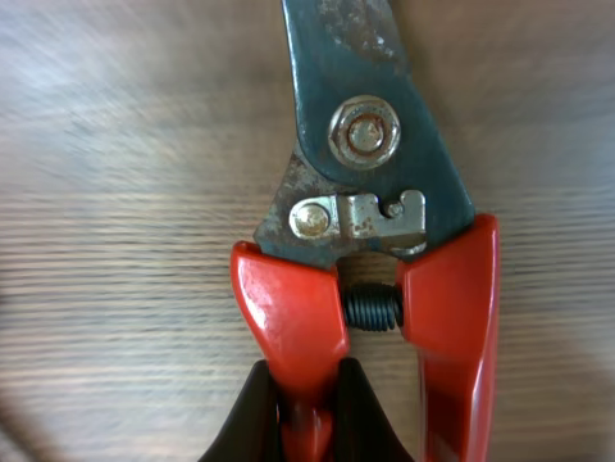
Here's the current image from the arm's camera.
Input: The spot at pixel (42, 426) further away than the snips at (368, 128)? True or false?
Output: true
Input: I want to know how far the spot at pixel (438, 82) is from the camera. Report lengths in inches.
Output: 3.7 in
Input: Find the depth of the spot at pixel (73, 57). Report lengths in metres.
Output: 0.090 m
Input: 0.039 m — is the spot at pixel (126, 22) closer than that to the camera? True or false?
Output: false
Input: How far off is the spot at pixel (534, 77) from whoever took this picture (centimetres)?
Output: 9.5 cm
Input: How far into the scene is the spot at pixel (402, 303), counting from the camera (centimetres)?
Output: 8.7 cm
